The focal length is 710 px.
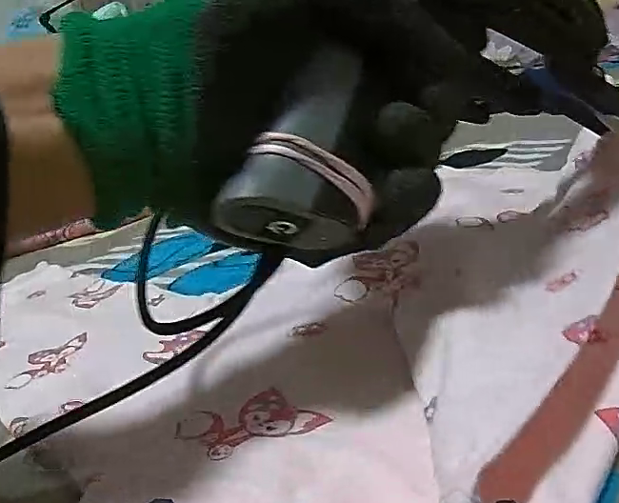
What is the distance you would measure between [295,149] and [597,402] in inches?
4.47

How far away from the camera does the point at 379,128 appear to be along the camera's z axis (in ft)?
0.727

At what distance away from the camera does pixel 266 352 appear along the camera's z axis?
281mm

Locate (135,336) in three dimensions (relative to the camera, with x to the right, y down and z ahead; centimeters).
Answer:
(-8.4, 4.0, 33.7)

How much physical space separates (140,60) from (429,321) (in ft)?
0.437

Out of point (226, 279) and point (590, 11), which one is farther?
point (226, 279)

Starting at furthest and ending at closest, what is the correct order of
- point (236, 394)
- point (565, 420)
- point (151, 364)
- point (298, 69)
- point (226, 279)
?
point (226, 279) → point (151, 364) → point (236, 394) → point (298, 69) → point (565, 420)

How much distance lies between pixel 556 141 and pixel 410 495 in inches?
18.02

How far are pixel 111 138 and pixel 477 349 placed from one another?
0.129 metres

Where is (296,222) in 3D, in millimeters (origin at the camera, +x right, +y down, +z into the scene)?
(-4, -8, 204)

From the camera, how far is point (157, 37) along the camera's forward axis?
0.201m

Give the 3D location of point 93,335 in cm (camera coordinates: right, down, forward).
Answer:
(-11.2, 4.2, 35.4)

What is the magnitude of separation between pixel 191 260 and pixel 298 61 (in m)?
0.261

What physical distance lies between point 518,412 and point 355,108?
0.103 meters

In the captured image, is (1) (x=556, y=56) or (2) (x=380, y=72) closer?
(2) (x=380, y=72)

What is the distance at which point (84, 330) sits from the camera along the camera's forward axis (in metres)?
0.368

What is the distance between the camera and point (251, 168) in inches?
8.00

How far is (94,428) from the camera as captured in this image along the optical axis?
0.257 m

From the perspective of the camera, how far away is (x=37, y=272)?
525mm

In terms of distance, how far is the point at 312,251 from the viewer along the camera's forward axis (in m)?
0.224

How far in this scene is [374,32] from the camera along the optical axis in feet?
0.720

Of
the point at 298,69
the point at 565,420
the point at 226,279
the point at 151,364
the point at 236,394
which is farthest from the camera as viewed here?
the point at 226,279
